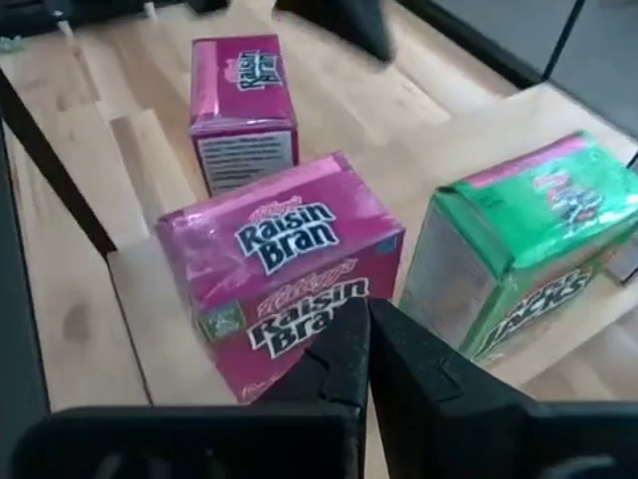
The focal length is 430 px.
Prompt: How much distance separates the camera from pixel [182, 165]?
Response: Roughly 0.404 metres from the viewpoint.

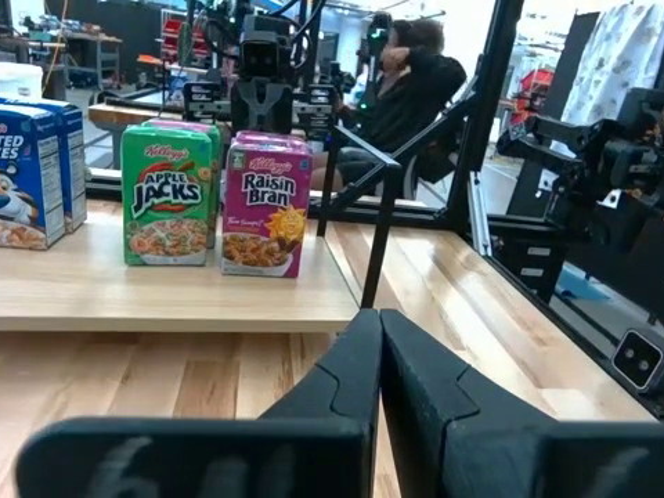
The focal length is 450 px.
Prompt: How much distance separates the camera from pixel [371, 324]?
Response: Roughly 0.094 metres from the viewpoint.

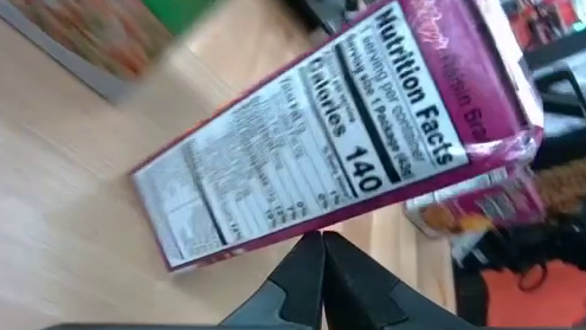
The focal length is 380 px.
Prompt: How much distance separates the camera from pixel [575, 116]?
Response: Roughly 0.442 metres from the viewpoint.

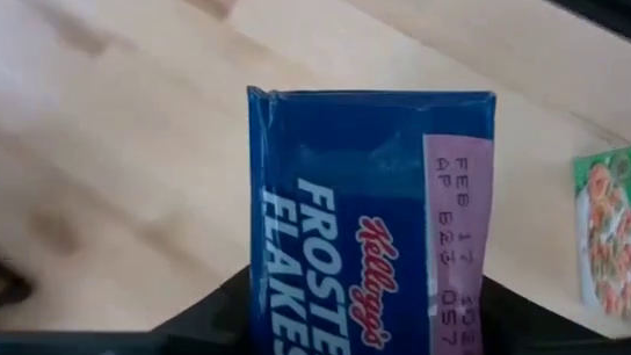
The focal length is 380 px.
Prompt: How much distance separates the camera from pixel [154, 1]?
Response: Roughly 0.227 metres from the viewpoint.

